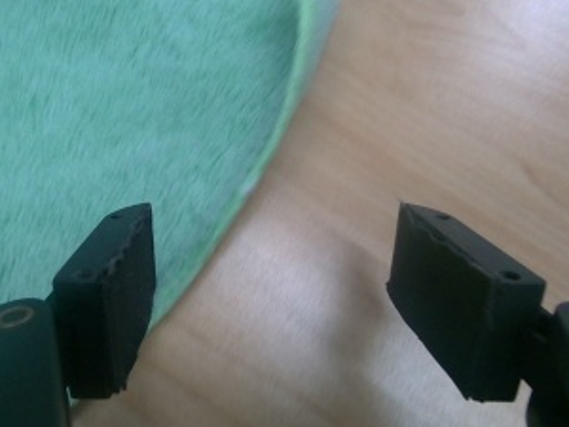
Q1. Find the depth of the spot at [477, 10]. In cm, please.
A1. ~16.4 cm

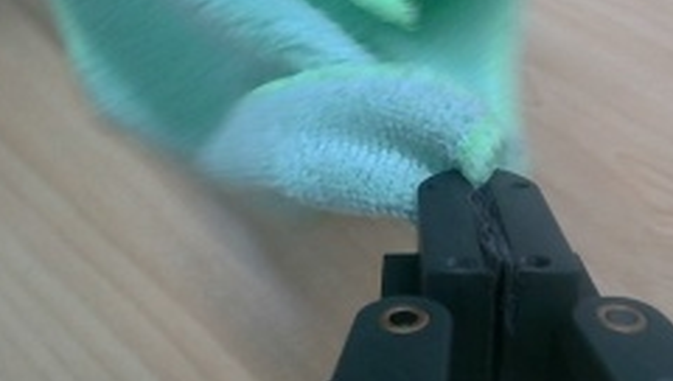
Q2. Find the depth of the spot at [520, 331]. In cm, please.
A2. ~7.6 cm

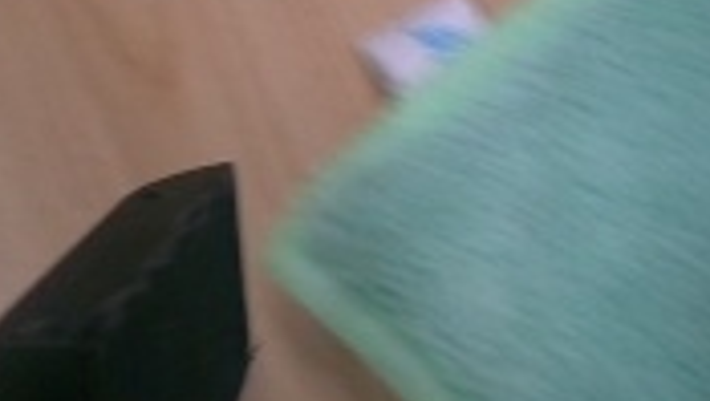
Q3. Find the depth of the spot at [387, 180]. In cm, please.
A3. ~14.5 cm

